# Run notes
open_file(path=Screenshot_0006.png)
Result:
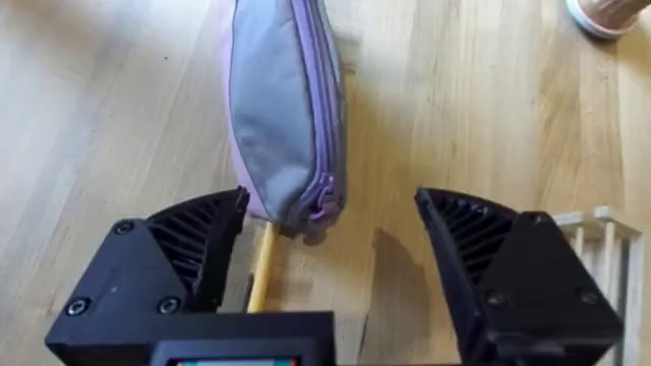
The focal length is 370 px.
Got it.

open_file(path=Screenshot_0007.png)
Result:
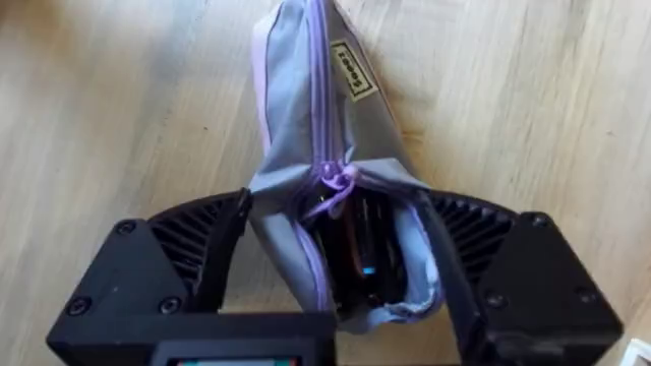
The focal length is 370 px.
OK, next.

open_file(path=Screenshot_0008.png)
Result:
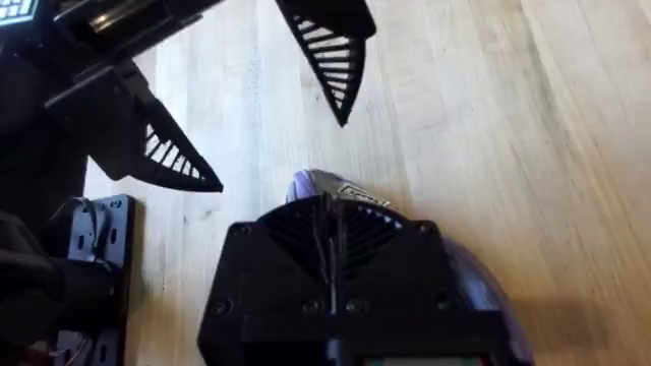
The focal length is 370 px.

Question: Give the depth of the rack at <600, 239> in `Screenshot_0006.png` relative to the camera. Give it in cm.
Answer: Approx. 28.9 centimeters.

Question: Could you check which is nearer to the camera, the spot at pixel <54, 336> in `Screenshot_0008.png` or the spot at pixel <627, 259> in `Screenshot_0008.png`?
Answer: The spot at pixel <627, 259> in `Screenshot_0008.png`.

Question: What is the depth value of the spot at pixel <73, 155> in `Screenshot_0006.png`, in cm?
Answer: Approx. 27.4 centimeters.

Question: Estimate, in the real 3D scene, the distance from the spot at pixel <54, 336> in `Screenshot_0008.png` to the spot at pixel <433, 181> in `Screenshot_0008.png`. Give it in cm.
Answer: Approx. 38.7 centimeters.

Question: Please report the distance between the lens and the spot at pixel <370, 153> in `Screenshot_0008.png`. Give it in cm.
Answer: Approx. 35.4 centimeters.

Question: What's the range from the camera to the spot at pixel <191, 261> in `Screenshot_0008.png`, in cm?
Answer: Approx. 36.3 centimeters.

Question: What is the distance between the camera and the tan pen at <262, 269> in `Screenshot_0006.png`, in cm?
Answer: Approx. 26.7 centimeters.

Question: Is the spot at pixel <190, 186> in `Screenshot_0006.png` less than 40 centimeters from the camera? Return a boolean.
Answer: True

